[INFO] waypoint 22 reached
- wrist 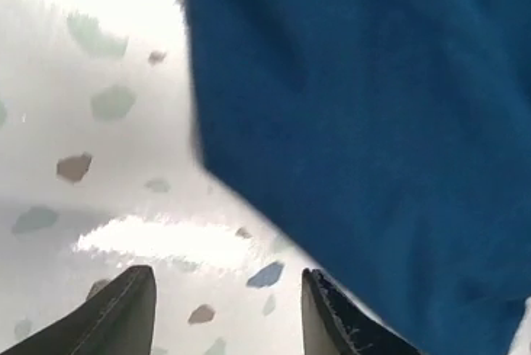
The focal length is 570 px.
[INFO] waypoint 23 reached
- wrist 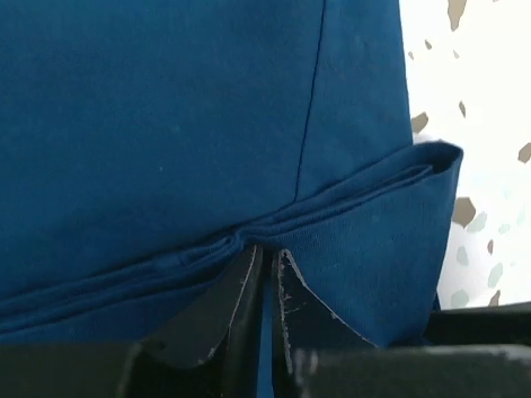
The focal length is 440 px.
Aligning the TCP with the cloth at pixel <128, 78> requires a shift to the left.
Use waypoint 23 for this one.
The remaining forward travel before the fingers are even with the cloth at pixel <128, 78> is 0.030 m.
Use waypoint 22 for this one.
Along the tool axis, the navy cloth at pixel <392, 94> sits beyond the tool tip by 0.088 m.
